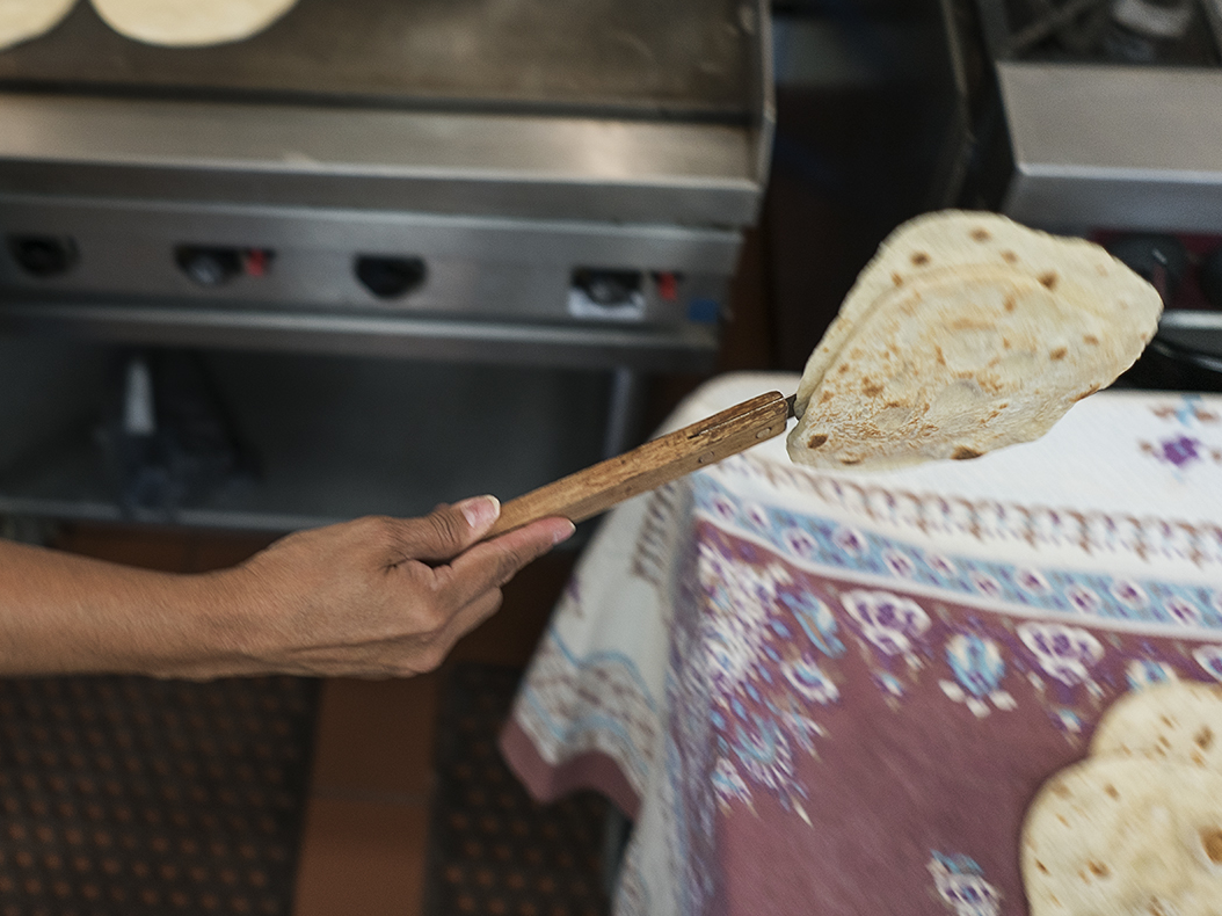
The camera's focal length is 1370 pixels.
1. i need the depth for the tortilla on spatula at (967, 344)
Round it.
Approximately 58 centimeters.
